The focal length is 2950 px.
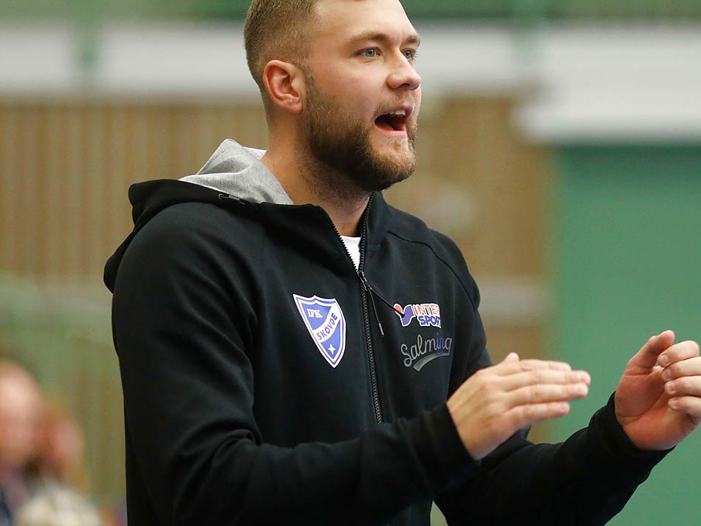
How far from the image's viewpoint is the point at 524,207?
18.3 metres

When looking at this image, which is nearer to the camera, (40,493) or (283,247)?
(283,247)

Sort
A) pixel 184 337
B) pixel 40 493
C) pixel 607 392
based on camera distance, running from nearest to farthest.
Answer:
pixel 184 337 < pixel 40 493 < pixel 607 392

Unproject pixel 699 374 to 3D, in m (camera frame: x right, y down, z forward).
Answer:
(0.45, 0.15, 3.84)

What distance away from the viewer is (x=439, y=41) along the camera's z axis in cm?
1831

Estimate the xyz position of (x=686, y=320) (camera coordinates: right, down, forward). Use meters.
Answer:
(2.06, 0.36, 18.09)

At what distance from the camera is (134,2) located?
1832cm

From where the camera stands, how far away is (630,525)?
17.9 meters

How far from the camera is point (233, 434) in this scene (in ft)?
11.6

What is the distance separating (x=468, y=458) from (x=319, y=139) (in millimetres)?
792

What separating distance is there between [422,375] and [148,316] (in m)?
0.54

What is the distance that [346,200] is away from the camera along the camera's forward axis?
417cm

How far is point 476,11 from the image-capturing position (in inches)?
746

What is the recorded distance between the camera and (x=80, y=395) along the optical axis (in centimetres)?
1809

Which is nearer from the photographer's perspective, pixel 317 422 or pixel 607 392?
pixel 317 422

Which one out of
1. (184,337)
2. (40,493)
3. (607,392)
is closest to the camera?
(184,337)

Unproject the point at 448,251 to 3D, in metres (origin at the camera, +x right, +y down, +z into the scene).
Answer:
(0.15, -0.02, 4.50)

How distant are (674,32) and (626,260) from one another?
1440 mm

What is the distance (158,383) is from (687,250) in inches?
580

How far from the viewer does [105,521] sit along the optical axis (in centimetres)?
1253

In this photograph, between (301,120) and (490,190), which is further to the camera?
(490,190)

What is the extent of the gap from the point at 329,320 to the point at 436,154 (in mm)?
14356

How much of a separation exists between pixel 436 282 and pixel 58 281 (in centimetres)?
1431
